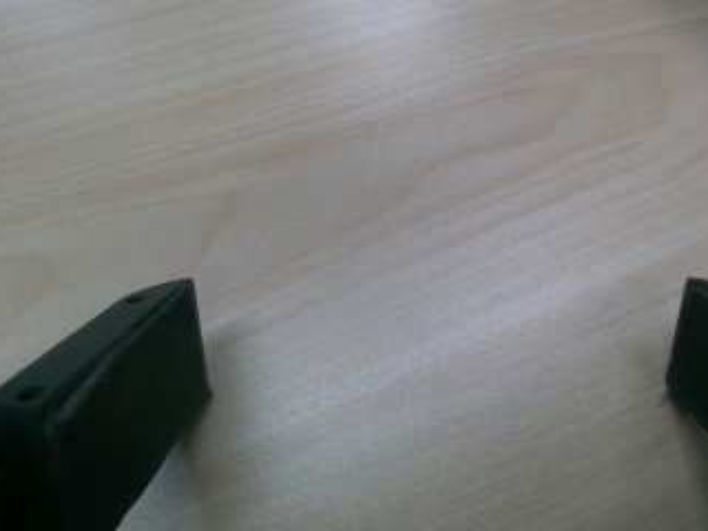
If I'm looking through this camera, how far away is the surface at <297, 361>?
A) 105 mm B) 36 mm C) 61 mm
A
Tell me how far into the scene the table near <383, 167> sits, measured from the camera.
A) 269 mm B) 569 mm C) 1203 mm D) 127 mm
D
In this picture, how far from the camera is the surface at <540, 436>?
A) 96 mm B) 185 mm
A
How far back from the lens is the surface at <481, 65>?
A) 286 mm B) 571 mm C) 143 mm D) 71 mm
C
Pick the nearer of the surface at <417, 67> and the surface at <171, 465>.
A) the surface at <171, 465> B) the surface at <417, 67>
A
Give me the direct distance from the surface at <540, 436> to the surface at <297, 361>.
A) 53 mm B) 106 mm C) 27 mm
A
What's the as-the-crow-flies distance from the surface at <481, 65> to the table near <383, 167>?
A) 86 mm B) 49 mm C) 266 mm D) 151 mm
B
